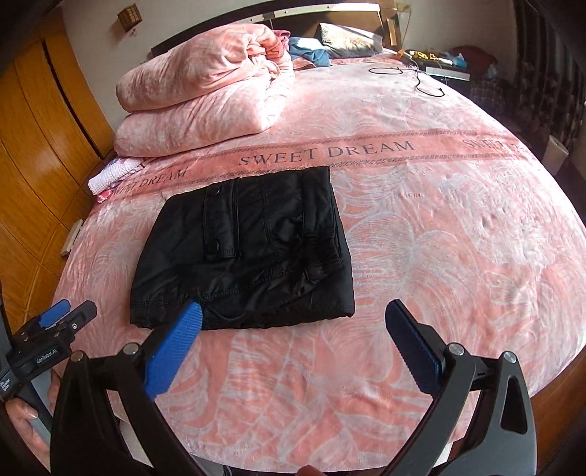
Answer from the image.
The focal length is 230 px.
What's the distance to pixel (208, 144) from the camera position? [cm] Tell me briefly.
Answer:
I'd say 61.1 cm.
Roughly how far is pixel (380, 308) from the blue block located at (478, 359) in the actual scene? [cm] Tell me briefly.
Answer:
The camera can't see the blue block from here.
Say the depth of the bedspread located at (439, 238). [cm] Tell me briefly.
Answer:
Close to 29.5 cm.
